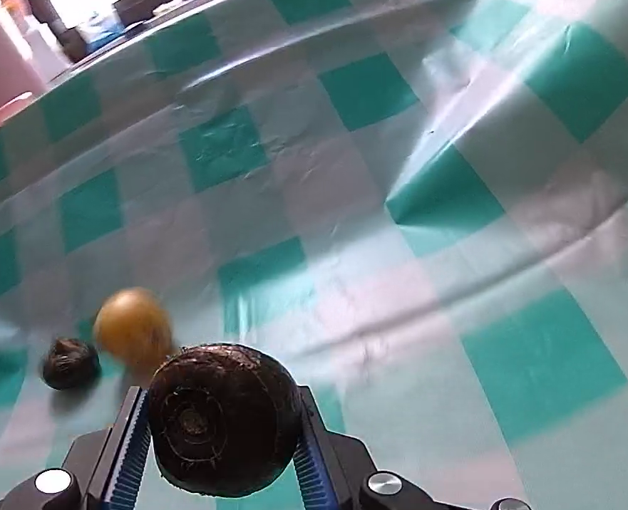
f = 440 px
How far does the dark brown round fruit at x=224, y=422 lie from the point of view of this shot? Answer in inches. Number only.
3.9
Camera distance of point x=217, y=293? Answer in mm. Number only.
259
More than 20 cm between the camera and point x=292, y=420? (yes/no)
no
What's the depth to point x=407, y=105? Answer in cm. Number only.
28.7
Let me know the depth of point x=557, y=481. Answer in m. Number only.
0.113
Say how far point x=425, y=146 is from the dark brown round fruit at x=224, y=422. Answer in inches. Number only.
8.4
